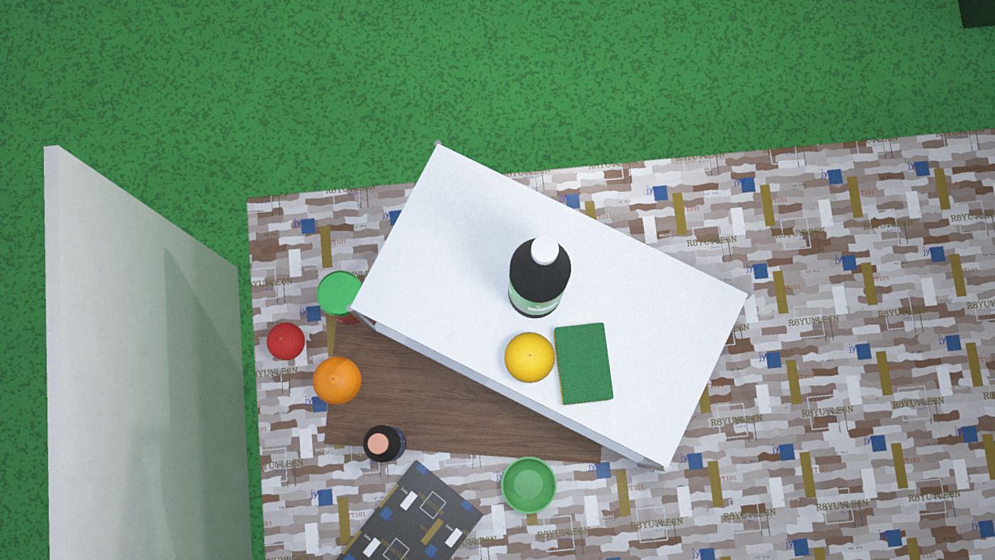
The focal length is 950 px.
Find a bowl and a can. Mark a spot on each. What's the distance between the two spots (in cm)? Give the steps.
Bowl: pixel (529, 485), depth: about 155.3 cm
Can: pixel (339, 295), depth: about 149.8 cm
Gap in the image plane: about 43.3 cm
Depth gap = 155.3 - 149.8 = 5.5 cm
Total distance = sqrt(gap in the image plane^2 + depth gap^2) = sqrt(43.3^2 + 5.5^2) = 43.6 cm
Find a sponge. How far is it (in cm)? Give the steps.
Pixel: (583, 364)
Edges: (578, 325), (588, 402)
Span in the image = sqrt((588 - 578)^2 + (402 - 325)^2) = 78 px
Actual span: about 10.6 cm
Distance = focal length * actual span / span in the image = 950 * 10.6 / 78 = 129.1 cm
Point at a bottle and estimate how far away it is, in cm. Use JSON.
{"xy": [384, 443], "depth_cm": 142.2}
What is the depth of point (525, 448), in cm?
156.5
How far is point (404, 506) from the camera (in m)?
1.520
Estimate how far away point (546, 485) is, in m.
1.548
